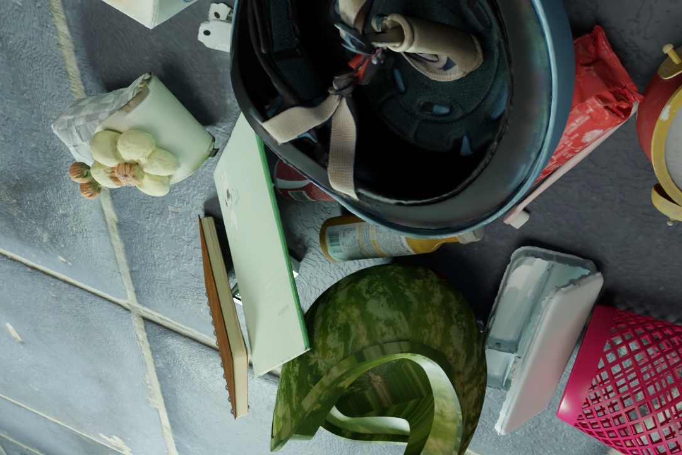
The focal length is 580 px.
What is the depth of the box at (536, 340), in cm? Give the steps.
Edges: (572, 255), (498, 433)
True span parallel to the image plane: about 20.4 cm
Span in pixels = sqrt((572 - 498)^2 + (433 - 255)^2) = 193 px
Distance = focal length * true span / span in pixels = 580 * 20.4 / 193 = 61.3 cm
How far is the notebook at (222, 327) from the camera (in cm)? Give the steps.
Edges: (204, 217), (246, 415)
True span parallel to the image plane: about 26.4 cm
Span in pixels = sqrt((246 - 204)^2 + (415 - 217)^2) = 202 px
Distance = focal length * true span / span in pixels = 580 * 26.4 / 202 = 75.8 cm
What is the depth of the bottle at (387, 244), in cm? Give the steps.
Edges: (319, 238), (481, 238)
True span parallel to the image plane: about 17.5 cm
Span in pixels = 481 - 319 = 162 px
Distance = focal length * true span / span in pixels = 580 * 17.5 / 162 = 62.7 cm
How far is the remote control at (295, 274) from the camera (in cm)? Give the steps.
Edges: (232, 297), (300, 262)
True span parallel to the image plane: about 10.5 cm
Span in pixels = sqrt((300 - 232)^2 + (297 - 262)^2) = 76 px
Distance = focal length * true span / span in pixels = 580 * 10.5 / 76 = 80.1 cm
